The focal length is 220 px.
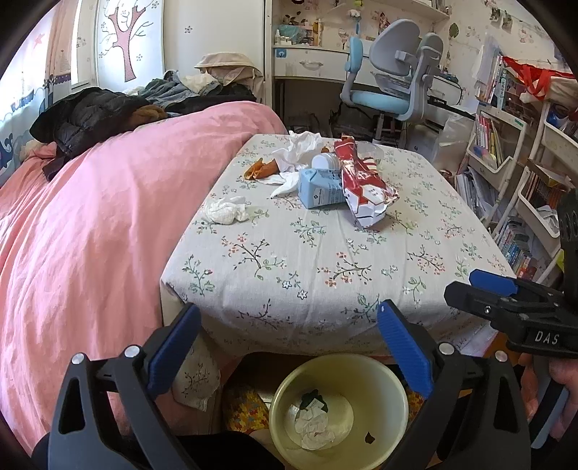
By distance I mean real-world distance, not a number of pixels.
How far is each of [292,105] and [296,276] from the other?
1.744 m

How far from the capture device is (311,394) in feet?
1.440

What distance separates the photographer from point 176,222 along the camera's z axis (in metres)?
0.270

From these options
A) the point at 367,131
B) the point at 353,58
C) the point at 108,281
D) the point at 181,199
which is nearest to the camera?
the point at 108,281

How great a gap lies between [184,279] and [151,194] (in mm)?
152

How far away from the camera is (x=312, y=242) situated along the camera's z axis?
25.5 cm

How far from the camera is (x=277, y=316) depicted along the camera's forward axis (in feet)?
0.670

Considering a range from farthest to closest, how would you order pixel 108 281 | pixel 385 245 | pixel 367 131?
1. pixel 367 131
2. pixel 385 245
3. pixel 108 281

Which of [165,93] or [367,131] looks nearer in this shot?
[165,93]

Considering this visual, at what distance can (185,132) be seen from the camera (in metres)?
0.424

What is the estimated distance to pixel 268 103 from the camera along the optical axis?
103.4cm

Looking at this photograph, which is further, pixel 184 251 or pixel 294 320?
pixel 184 251

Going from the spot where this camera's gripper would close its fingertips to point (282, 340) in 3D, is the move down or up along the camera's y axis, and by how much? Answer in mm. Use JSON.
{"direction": "down", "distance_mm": 76}

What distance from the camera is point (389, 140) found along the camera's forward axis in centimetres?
133.4

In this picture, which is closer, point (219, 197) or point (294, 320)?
point (294, 320)

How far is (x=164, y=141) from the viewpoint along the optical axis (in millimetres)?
386

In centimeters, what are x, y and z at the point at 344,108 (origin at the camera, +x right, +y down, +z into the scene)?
(42.3, -101.7, 142.1)

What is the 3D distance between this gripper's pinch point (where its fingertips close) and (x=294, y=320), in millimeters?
86

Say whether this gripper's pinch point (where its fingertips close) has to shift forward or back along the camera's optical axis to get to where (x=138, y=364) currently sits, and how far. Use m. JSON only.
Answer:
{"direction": "back", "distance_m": 0.072}

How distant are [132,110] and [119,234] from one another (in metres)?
0.781

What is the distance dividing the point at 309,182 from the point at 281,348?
21.7cm

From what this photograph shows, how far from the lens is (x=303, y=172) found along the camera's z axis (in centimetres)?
29.2

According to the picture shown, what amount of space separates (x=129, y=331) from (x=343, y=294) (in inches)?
8.39

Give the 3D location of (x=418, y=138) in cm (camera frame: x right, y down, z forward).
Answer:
(75.5, -60.5, 102.6)

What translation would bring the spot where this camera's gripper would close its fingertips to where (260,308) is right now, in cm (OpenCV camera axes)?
(-2.7, 2.8, 7.2)

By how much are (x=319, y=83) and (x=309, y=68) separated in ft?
1.752

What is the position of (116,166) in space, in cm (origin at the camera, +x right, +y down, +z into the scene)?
(-32.9, -14.5, 31.2)
